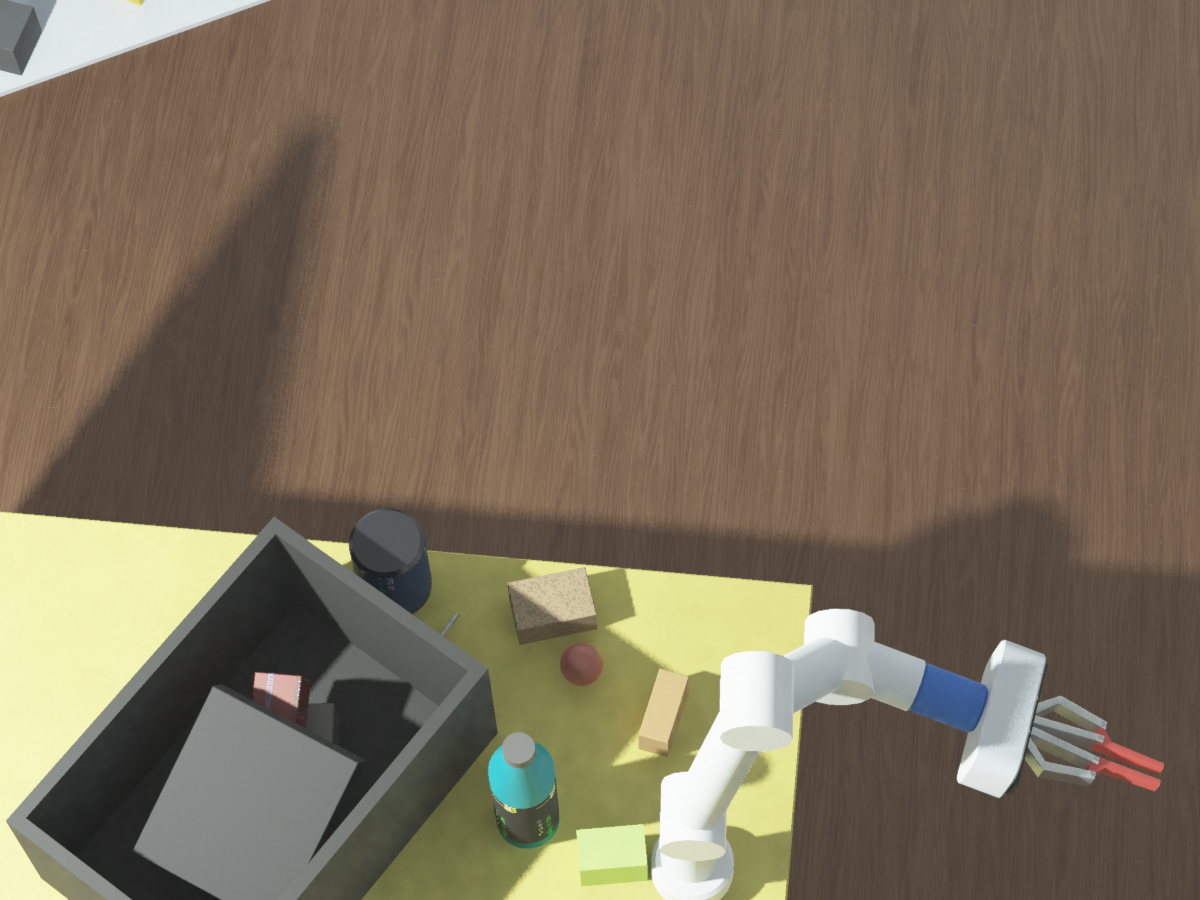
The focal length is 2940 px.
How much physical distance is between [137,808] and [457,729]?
1.115 feet

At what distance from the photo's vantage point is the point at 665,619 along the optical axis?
293.1 cm

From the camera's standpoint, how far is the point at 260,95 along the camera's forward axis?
158.46 inches

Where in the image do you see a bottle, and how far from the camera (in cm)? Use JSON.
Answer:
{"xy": [524, 792], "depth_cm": 269.9}

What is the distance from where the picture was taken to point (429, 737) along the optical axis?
2.700m

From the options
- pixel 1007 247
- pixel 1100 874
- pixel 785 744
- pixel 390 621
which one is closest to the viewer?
pixel 785 744

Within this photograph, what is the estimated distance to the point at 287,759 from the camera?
8.943ft

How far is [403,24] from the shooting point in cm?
407.1

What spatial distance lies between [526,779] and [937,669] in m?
0.412

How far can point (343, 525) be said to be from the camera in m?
3.737

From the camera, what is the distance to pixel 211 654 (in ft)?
9.285

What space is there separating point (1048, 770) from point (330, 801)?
669 millimetres

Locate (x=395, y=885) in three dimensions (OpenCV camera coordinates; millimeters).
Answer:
(-196, 417, 2815)

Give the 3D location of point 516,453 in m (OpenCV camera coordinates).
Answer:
(-0.107, 0.004, 3.776)

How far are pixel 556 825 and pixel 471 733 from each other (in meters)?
0.123

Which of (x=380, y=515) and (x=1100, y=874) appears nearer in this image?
(x=380, y=515)

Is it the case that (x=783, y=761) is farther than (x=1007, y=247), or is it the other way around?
(x=1007, y=247)

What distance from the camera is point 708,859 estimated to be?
2678 millimetres
